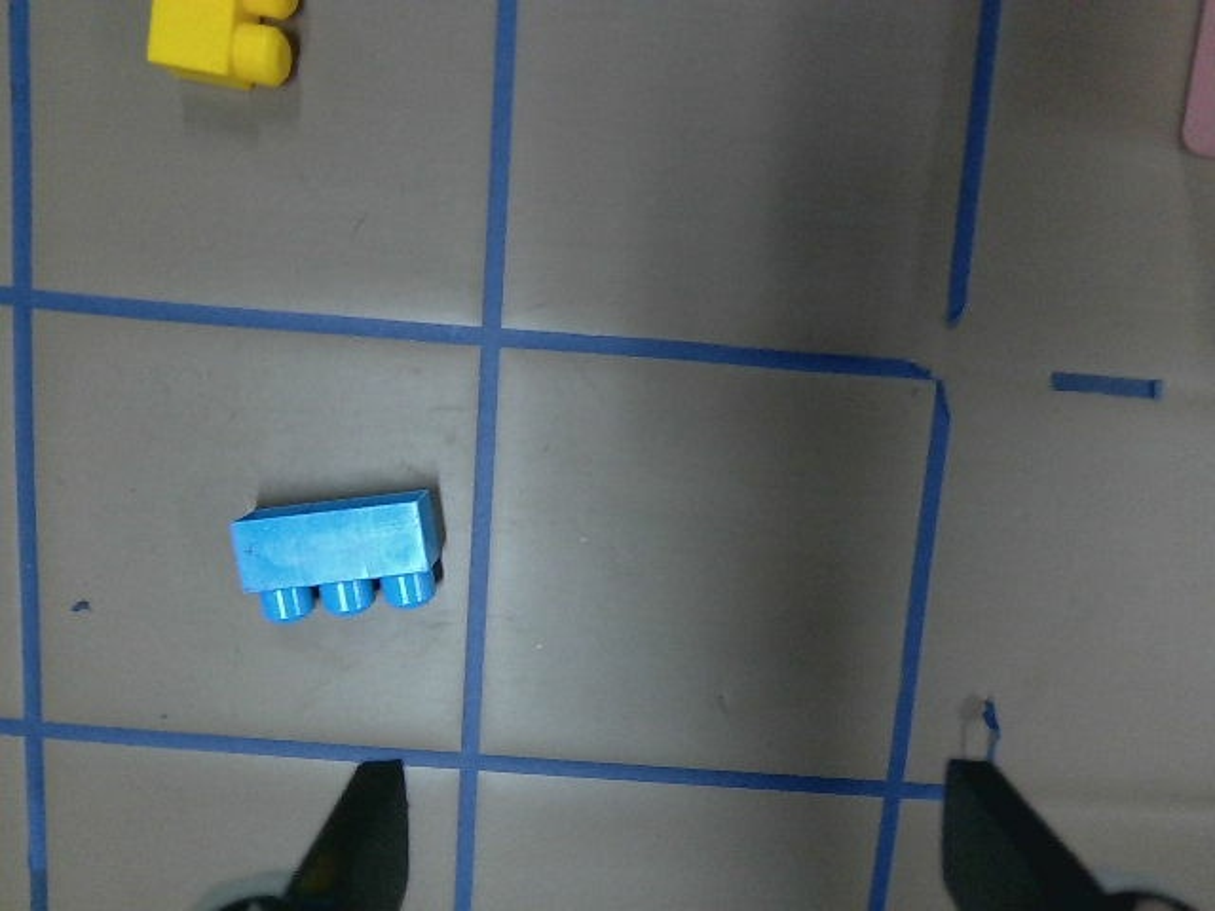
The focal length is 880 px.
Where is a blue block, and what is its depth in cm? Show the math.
Location: (338, 545)
Opposite edges: (239, 569), (439, 545)
Size in the image = sqrt((439 - 239)^2 + (569 - 545)^2) = 201 px
Physical size: about 9.9 cm
Distance = focal length * physical size / size in the image = 880 * 9.9 / 201 = 43.3 cm
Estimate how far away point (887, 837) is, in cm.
50.5
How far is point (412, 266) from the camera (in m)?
0.45
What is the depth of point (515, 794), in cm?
49.6
